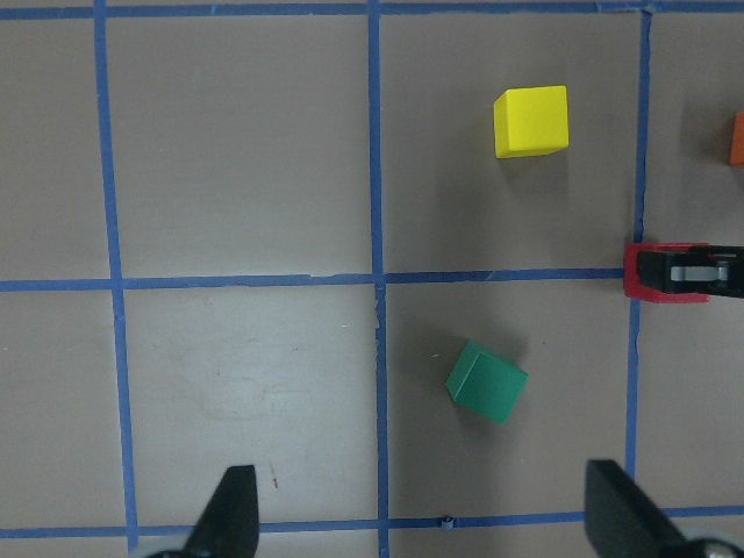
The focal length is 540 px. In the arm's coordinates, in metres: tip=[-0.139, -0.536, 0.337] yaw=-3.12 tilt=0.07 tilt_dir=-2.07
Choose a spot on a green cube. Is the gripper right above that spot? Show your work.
Green cube: at (486, 384)
Where the gripper would land: (379, 323)
Gap right in the picture ≈ 0.088 m
Gap up in the picture ≈ -0.049 m
Picture right, in the arm's axes = (cos(yaw), sin(yaw)) = (cos(-3.12), sin(-3.12)) = (-1.000, -0.022)
Picture up, in the arm's axes = (-sin(yaw), cos(yaw)) = (0.022, -1.000)
Move = gap right × picture right + gap up × picture up = 0.088 × (-1.000, -0.022) + (-0.049) × (0.022, -1.000) = (-0.089, 0.047) m
New position = tip + move = (-0.139, -0.536) + (-0.089, 0.047) = (-0.228, -0.489) m
Distance to move = √((-0.089)² + 0.047²) = 0.101 m
Lined up (within 0.02 m)? 0.101 ≥ 0.02, so no
